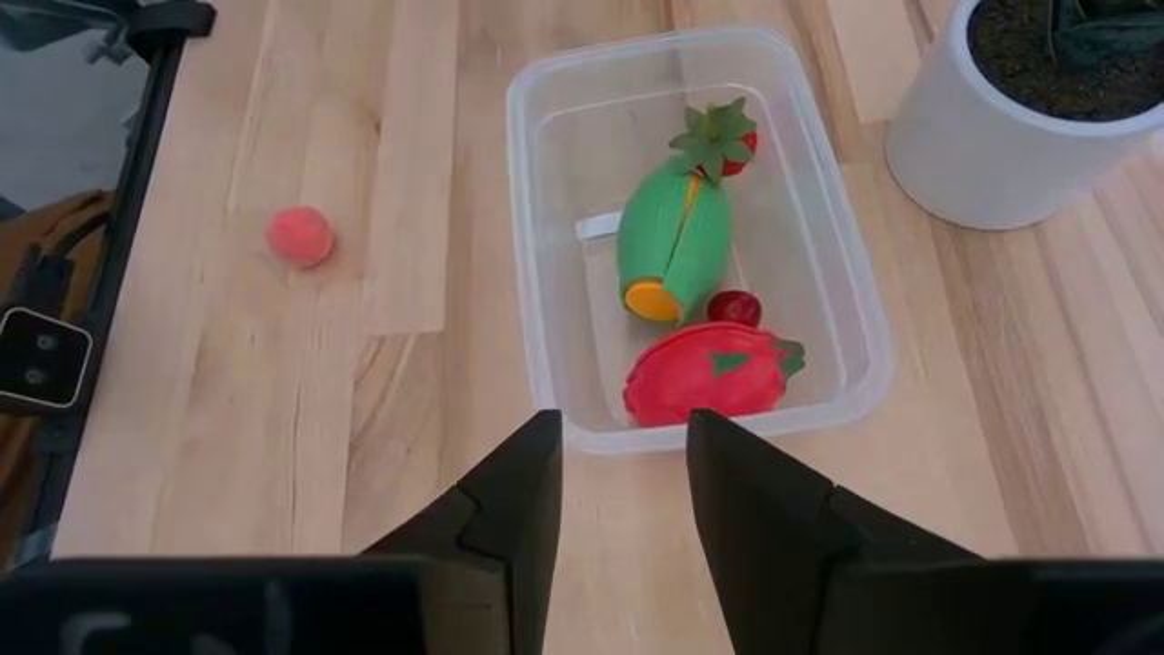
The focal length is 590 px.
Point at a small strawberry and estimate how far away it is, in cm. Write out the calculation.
Position in the image: (717, 144)
Edges: (680, 149), (755, 134)
Span in pixels = sqrt((755 - 680)^2 + (149 - 134)^2) = 76 px
True span: about 3.4 cm
Depth = focal length * true span / span in pixels = 590 * 3.4 / 76 = 26.4 cm
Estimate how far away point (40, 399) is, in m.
0.283
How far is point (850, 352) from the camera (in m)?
0.207
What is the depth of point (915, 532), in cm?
6.4
